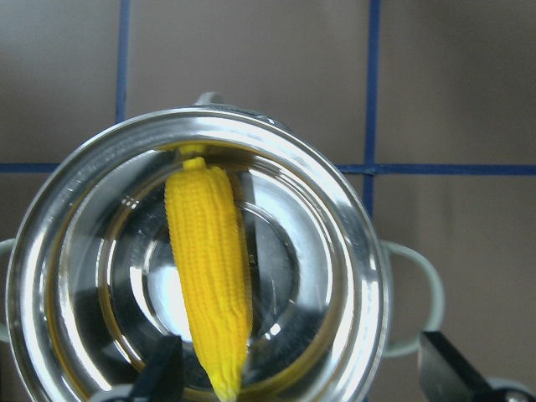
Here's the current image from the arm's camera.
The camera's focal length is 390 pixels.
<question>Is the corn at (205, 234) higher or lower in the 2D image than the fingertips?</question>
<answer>Higher.</answer>
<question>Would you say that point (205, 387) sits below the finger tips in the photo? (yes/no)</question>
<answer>Yes.</answer>
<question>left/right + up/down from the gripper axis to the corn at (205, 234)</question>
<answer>Left 58 mm and up 23 mm.</answer>
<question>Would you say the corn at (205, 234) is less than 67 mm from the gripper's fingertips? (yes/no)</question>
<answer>No.</answer>
